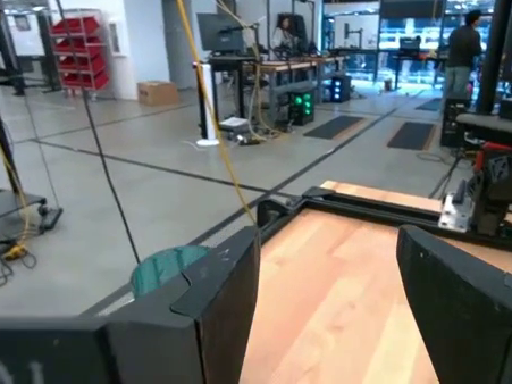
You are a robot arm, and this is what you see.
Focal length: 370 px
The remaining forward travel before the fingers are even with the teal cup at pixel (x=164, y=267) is 21.9 cm.
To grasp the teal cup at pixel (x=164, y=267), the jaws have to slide left.
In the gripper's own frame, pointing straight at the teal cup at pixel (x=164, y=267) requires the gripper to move down.
